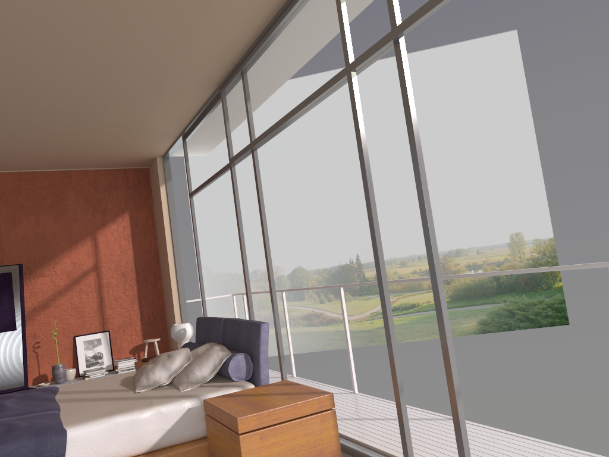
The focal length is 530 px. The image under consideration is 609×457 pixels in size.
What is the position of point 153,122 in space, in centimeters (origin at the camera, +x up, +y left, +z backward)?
(120, 171, -597)

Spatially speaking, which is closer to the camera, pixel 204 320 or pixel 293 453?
pixel 293 453

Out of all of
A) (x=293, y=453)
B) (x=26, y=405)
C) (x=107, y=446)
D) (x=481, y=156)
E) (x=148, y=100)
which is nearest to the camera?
(x=293, y=453)

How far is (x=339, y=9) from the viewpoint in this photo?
3172mm

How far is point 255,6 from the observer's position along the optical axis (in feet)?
12.3

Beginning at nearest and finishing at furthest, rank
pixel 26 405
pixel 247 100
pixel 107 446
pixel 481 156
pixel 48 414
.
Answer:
pixel 107 446 → pixel 48 414 → pixel 26 405 → pixel 247 100 → pixel 481 156

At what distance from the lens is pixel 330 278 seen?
78.6 ft

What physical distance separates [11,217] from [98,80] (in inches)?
136

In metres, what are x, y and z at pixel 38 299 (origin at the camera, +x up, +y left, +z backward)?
(-0.96, 3.58, -7.11)

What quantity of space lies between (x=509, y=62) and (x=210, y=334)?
2205 cm

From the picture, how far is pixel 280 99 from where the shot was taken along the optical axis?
2495 cm

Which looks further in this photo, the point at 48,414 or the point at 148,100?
the point at 148,100

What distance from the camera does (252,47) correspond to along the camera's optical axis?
4352mm

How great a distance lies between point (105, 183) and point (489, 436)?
20.7ft

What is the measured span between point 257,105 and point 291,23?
1.87m

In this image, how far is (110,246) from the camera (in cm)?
761

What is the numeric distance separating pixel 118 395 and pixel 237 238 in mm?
21446

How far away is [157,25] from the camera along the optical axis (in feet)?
12.6

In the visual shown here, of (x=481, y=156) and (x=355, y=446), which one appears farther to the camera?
(x=481, y=156)

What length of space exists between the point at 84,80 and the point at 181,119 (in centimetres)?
149

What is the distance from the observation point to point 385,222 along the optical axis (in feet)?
77.3

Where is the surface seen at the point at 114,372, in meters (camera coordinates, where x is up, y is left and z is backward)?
(-1.94, 2.57, -7.13)

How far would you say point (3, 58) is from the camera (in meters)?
4.01
